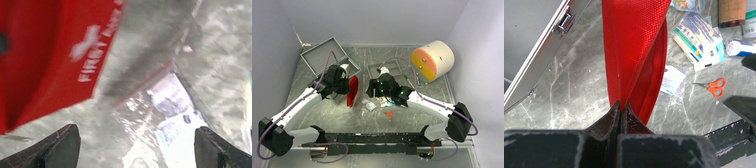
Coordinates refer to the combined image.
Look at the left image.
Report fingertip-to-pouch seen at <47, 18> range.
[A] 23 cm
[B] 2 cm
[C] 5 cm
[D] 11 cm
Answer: D
